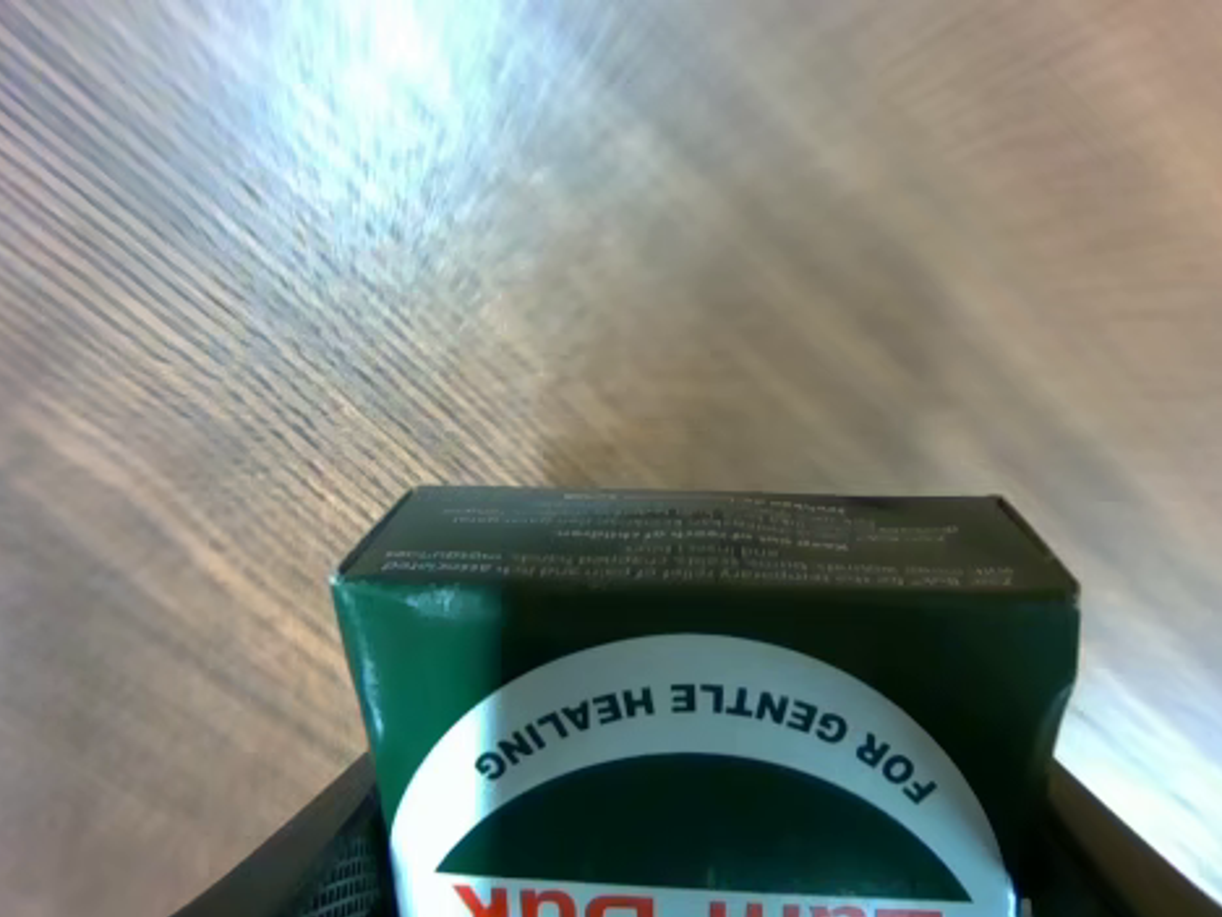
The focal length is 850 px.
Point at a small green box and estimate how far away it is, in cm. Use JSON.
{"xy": [714, 693], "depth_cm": 7.1}
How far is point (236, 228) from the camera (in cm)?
13.6
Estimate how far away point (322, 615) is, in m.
0.155
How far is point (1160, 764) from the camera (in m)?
0.196
